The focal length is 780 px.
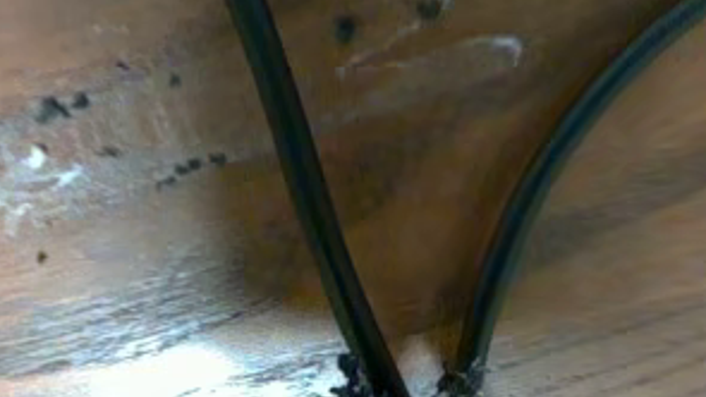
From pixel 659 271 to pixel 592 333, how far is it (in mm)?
14

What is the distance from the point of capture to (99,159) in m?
0.111

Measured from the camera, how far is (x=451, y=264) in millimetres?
115

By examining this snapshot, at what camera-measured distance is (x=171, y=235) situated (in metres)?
0.114

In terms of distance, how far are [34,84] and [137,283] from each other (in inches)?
1.24

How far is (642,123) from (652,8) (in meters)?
0.016

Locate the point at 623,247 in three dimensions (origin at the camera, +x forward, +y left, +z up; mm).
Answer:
(114, -41, -7)

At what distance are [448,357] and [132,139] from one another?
0.185 ft

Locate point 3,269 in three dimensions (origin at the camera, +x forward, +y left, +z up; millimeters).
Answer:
(115, 50, -10)

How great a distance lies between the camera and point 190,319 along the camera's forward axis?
11.6cm

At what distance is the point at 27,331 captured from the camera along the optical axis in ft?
0.383

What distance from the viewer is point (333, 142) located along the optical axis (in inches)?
4.38

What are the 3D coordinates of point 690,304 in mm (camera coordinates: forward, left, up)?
(116, -51, -16)

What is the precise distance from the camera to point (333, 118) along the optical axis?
0.363 ft

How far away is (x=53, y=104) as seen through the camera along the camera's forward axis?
0.109m

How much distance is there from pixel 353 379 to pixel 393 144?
0.118 ft

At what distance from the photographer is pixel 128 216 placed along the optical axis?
0.113 metres

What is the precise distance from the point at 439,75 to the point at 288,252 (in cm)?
3.4
